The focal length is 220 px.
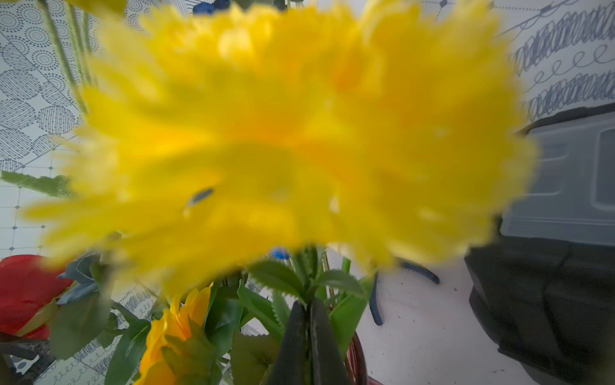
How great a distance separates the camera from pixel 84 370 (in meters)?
0.498

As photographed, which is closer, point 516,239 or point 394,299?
point 516,239

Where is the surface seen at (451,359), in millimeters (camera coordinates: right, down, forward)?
(185, 200, 269)

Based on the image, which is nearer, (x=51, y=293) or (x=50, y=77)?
(x=51, y=293)

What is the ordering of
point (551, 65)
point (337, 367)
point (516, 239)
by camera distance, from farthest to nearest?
point (551, 65), point (516, 239), point (337, 367)

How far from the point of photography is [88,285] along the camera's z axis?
0.197 m

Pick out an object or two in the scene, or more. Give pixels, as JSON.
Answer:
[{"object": "carnation", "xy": [282, 132]}]

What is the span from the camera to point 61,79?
49.5 cm

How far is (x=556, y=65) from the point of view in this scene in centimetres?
21.5

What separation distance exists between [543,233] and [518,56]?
19.3cm

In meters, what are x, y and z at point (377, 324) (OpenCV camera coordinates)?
(0.121, 0.209, 0.354)

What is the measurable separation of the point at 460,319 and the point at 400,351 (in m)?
0.094

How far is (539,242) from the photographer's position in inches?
5.60

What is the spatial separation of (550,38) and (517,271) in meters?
0.217

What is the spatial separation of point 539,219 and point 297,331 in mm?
185

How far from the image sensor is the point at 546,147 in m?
0.185

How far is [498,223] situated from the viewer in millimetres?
168

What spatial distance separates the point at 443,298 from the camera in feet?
1.068
